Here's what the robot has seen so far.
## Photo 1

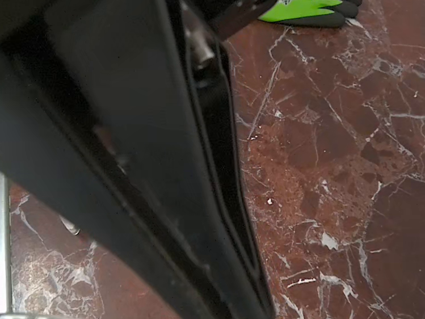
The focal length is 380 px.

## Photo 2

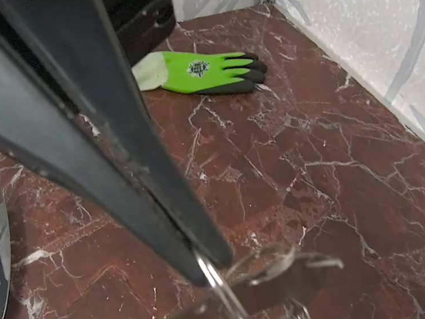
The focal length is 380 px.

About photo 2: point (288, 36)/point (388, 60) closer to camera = Point (388, 60).
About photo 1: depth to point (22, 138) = 0.074 metres.
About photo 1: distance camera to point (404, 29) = 0.601 metres.
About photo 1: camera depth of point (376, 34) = 0.595 metres.
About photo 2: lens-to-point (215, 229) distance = 0.081 metres.
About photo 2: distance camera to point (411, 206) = 0.527 metres.
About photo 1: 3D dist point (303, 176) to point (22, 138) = 0.419 metres.
